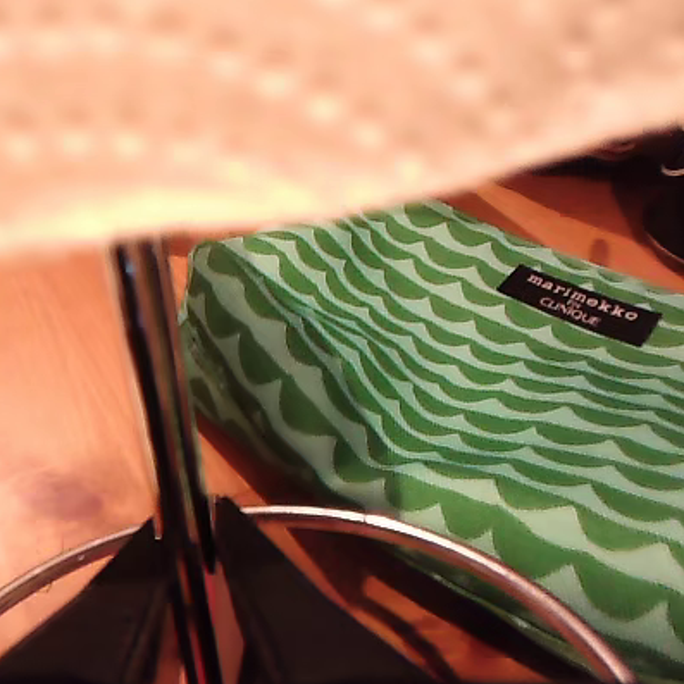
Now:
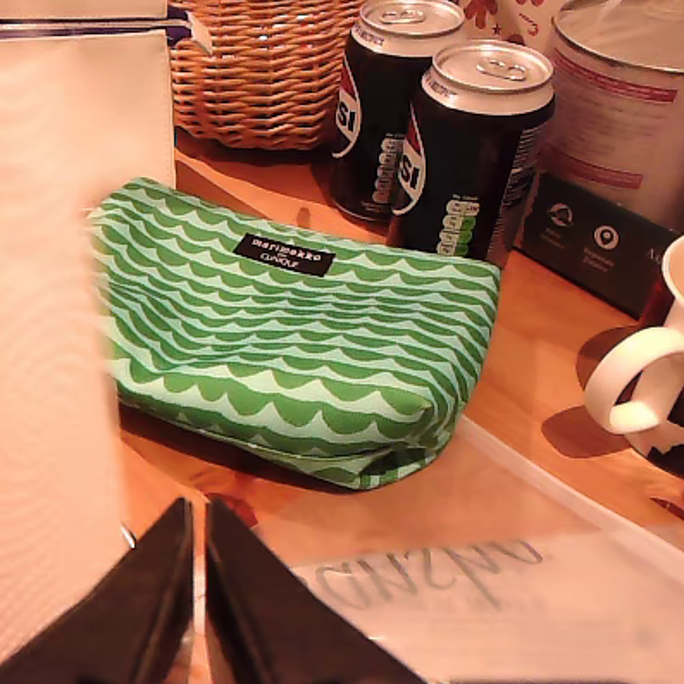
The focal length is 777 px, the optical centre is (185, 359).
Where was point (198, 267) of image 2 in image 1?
[443, 305]
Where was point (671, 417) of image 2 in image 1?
out of view
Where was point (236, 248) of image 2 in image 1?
[503, 285]
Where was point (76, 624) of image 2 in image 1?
on the gripper
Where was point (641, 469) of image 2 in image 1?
out of view
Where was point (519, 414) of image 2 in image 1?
out of view
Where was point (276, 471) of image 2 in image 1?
[542, 655]
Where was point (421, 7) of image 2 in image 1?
out of view
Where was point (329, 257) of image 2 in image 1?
[652, 318]
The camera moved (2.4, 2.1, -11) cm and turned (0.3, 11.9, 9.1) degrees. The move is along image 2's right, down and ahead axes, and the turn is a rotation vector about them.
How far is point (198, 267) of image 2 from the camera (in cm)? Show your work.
In image 1: (443, 305)
Lens distortion: small
Without the rotation = (443, 305) rotated by (-0.3, -11.9, -9.1) degrees = (263, 285)
Disparity in x = 263 − 198 = 65 px
Pixels from centre = 263 − 185 = 78 px
Depth = (focal length × move right − pixels from centre × move ahead) / disparity = (777 × 2.4 − 78 × (-11)) / 65 = (1864.8 − (-858)) / 65 = 2722.8 / 65 = 41.9 cm
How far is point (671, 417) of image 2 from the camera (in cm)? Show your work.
In image 1: out of view, so can't triangulate
Estimated depth ≈ 31.8 cm
